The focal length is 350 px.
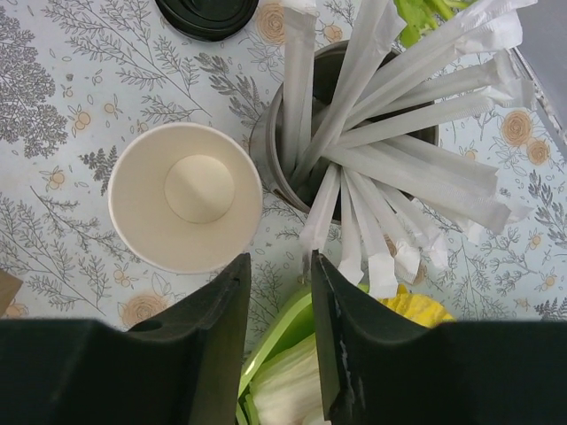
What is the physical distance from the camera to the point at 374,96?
0.713 ft

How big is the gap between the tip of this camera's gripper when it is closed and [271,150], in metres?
0.076

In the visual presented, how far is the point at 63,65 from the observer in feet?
1.007

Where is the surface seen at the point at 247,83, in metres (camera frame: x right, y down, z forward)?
(-0.035, -0.128, 0.336)

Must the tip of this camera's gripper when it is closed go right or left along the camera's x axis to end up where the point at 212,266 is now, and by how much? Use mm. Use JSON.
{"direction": "left", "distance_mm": 42}

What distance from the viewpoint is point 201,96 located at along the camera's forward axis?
1.084 ft

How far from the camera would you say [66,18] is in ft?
0.994

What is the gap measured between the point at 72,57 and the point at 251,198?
9.04 inches

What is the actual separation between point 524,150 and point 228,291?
0.430 meters

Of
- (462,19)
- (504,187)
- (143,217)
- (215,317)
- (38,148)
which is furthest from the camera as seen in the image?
(504,187)

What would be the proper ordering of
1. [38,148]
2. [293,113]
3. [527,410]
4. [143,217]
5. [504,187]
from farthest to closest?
[504,187], [38,148], [143,217], [293,113], [527,410]

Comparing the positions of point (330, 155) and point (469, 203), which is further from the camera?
point (330, 155)

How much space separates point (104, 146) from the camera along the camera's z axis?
322mm

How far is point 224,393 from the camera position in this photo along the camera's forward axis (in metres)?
0.073

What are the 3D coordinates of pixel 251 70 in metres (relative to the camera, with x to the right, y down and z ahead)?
(-0.032, -0.141, 0.335)

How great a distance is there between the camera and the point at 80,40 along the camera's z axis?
0.307 meters

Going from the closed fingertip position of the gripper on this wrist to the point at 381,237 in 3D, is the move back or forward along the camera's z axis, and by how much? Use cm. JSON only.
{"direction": "forward", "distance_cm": 3.6}

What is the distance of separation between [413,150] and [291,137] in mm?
76

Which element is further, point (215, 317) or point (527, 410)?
point (215, 317)

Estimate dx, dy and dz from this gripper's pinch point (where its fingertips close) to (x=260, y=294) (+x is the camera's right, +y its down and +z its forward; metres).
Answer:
(-0.024, 0.063, 0.216)

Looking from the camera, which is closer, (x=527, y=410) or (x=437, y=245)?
(x=527, y=410)

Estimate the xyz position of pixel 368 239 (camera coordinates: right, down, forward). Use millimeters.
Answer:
(45, 12, 184)

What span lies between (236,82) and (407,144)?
188 millimetres

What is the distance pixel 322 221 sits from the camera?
0.183 m

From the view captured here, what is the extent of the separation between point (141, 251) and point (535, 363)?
0.203 meters

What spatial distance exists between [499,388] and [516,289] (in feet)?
1.559

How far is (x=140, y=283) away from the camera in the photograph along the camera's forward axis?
0.343m
